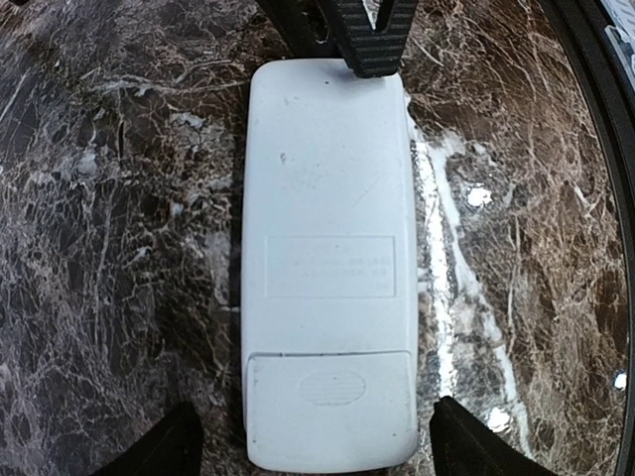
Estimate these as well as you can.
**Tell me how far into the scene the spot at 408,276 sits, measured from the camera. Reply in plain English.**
The camera is 98mm from the spot at 408,276.

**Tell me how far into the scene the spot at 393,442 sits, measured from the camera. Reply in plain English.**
The camera is 83mm from the spot at 393,442.

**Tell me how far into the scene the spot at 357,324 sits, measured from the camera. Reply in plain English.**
The camera is 96mm from the spot at 357,324.

